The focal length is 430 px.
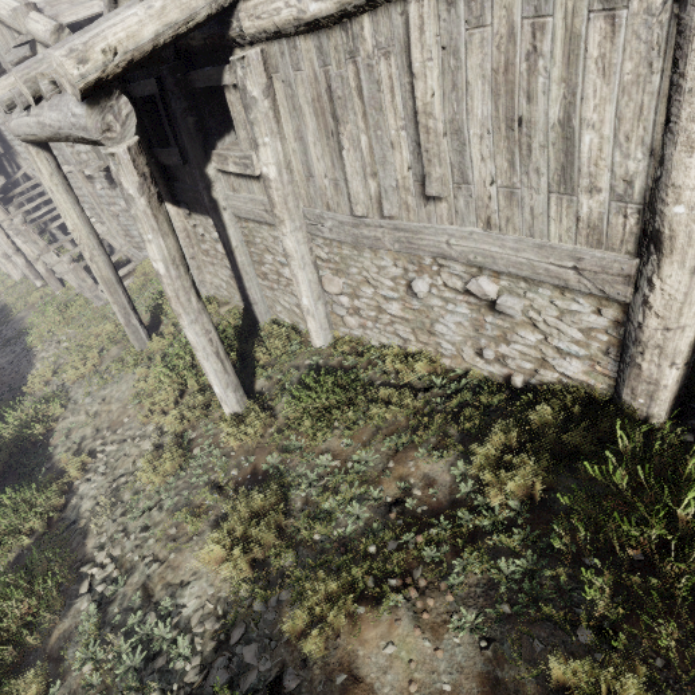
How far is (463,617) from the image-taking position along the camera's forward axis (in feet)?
11.2

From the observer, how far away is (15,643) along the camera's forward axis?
5.05 metres

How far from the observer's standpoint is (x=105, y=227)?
48.4 ft

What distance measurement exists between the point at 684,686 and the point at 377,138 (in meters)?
5.02

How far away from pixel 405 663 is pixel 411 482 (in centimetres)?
176

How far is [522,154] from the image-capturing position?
146 inches

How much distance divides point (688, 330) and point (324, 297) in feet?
16.2

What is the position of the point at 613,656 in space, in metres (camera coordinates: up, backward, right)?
(-1.94, -2.78, 1.67)

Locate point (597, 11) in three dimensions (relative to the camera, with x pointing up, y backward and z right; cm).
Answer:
(223, -290, 165)

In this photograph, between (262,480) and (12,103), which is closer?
(262,480)

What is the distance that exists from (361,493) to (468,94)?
414cm

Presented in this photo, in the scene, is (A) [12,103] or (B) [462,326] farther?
(A) [12,103]

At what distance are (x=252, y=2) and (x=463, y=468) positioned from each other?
577 cm

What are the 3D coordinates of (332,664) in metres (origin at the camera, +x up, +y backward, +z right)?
(-2.59, -3.51, -0.13)

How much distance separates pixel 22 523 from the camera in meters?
6.90

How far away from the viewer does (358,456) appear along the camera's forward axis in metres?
5.38

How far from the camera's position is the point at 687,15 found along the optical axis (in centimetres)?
260

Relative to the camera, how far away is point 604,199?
11.5ft

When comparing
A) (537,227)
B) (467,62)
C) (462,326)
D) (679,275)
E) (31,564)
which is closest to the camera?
(679,275)

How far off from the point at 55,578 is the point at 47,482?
9.93 feet

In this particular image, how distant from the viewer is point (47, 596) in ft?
18.1

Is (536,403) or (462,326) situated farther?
(462,326)

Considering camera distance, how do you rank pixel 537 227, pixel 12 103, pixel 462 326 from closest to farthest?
pixel 537 227, pixel 462 326, pixel 12 103
